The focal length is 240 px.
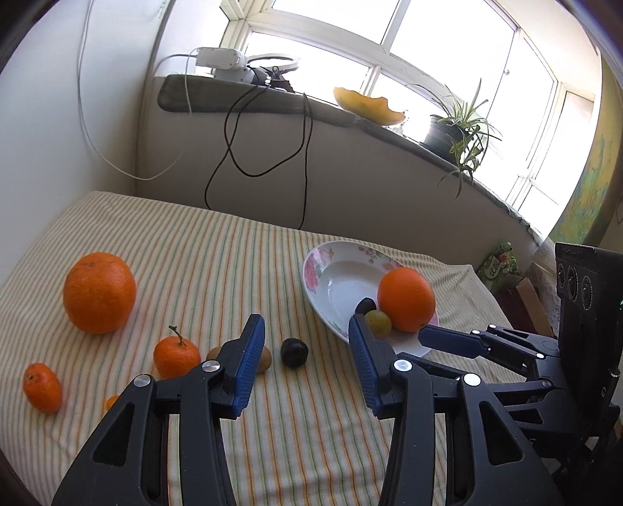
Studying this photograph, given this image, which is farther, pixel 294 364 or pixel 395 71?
pixel 395 71

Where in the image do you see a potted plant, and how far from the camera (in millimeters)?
(455, 132), 451 millimeters

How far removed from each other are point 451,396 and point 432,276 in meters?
0.370

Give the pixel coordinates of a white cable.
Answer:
(87, 135)

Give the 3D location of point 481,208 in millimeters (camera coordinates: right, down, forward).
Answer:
(553, -161, 600)

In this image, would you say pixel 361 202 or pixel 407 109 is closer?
pixel 361 202

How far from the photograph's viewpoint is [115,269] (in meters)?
0.145

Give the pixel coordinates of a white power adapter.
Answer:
(218,58)

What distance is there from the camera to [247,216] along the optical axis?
1.782ft

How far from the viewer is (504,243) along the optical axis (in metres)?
0.694

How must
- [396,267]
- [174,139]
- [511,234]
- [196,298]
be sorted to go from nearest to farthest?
1. [196,298]
2. [396,267]
3. [174,139]
4. [511,234]

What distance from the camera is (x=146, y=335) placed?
6.38 inches

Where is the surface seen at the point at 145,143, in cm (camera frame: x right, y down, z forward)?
(-35.2, -25.2, 39.0)

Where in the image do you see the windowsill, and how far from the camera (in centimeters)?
(272, 101), 38.8 centimeters

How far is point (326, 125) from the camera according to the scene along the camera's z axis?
43.3 cm

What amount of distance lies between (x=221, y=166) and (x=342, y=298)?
377 millimetres

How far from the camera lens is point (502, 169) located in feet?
4.280

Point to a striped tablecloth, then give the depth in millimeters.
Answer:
(203, 249), 261 millimeters

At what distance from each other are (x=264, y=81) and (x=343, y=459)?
0.647m

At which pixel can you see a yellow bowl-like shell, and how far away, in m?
(368, 106), 0.419 m

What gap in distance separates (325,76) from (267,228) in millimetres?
1092

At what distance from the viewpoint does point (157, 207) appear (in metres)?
0.292

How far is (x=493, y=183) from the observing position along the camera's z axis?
1385 mm
